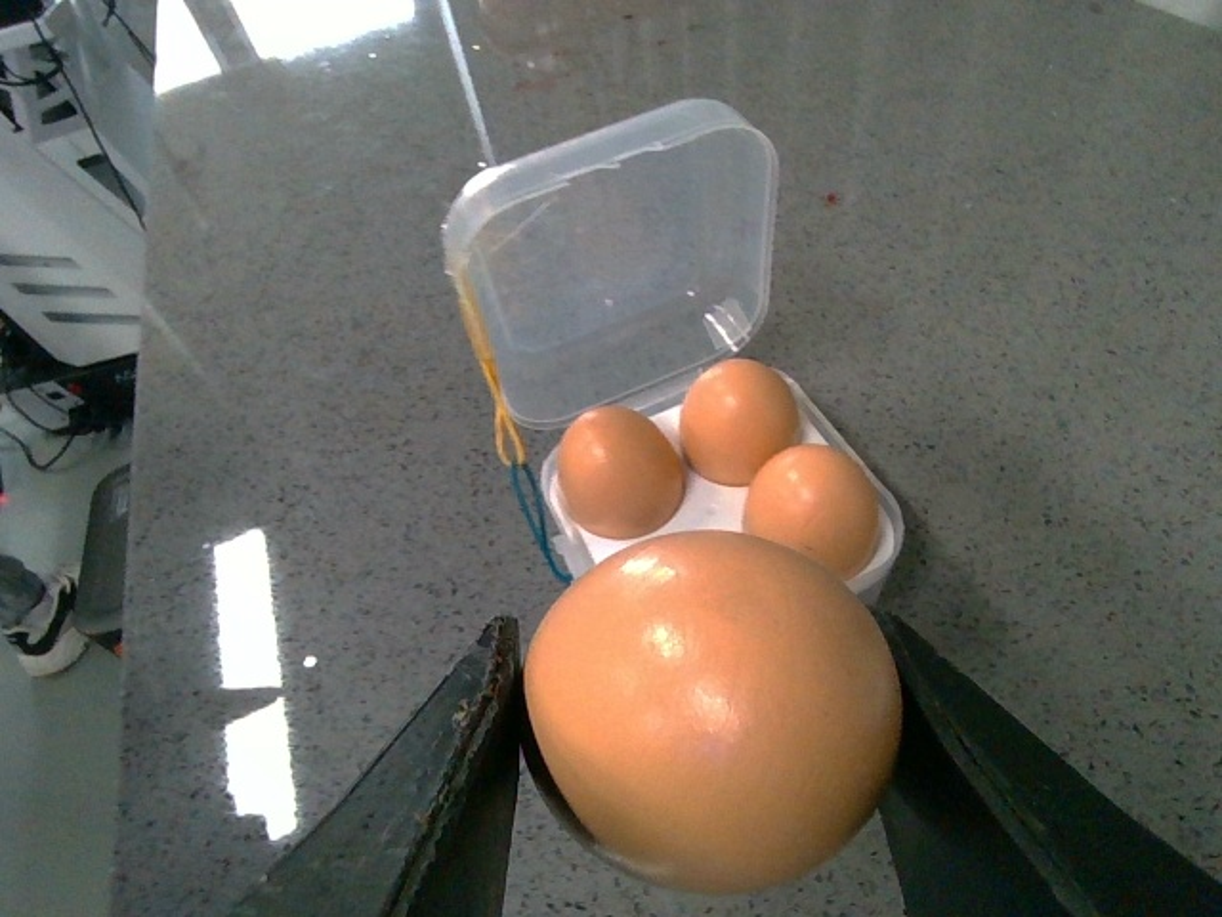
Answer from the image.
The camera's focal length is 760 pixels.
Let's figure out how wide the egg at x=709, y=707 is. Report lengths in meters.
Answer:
0.038 meters.
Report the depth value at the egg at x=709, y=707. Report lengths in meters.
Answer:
0.074 meters.
